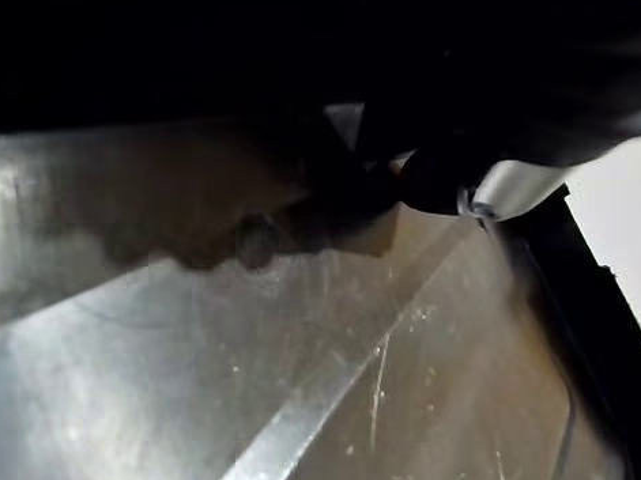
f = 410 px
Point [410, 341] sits 114 mm from the camera.
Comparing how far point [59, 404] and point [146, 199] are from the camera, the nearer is point [59, 404].
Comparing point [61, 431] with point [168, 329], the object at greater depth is point [168, 329].
